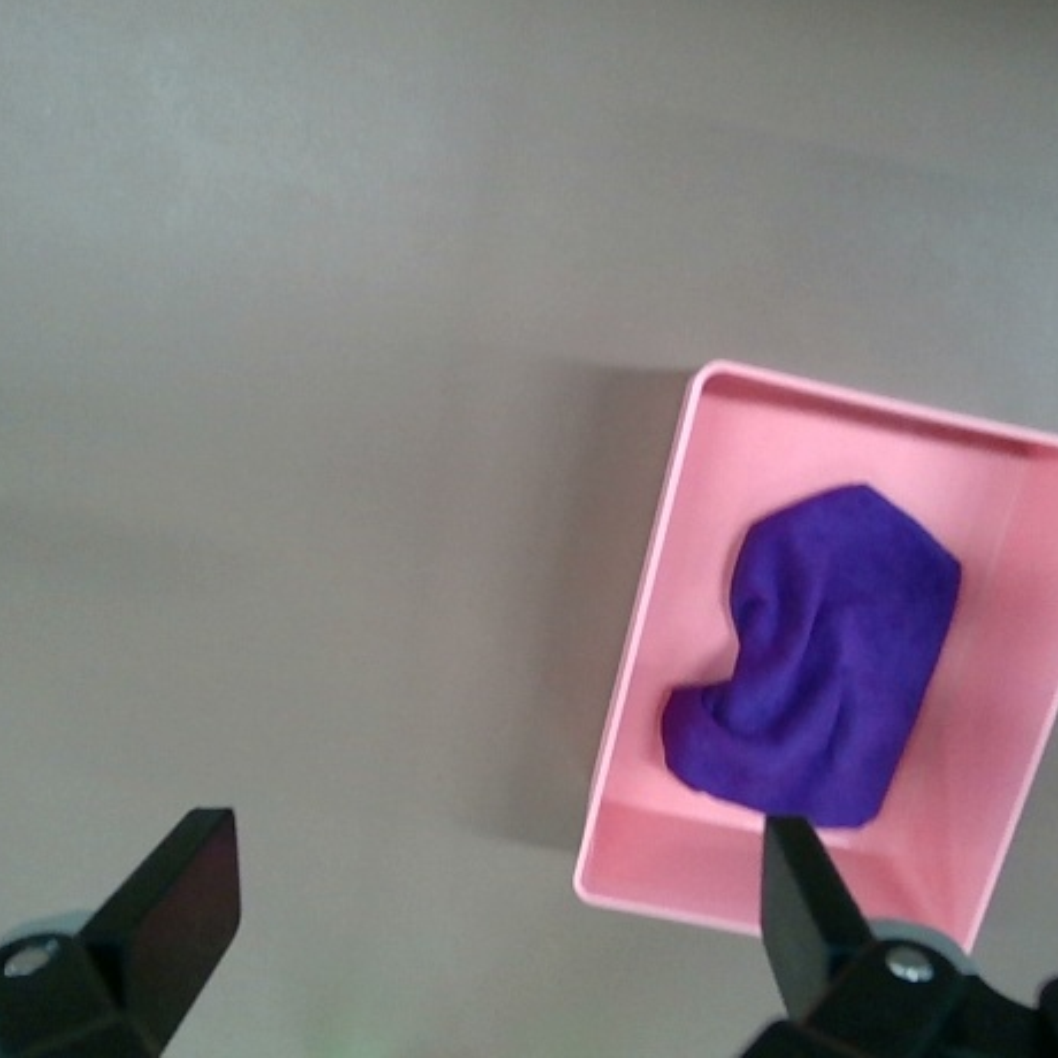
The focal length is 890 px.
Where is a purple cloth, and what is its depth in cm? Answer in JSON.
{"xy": [842, 585], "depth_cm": 57.0}
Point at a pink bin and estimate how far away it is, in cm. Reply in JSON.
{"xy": [1031, 507], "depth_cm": 55.1}
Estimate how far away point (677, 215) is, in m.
0.531
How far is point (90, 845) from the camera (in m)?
0.636
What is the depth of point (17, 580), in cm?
59.0
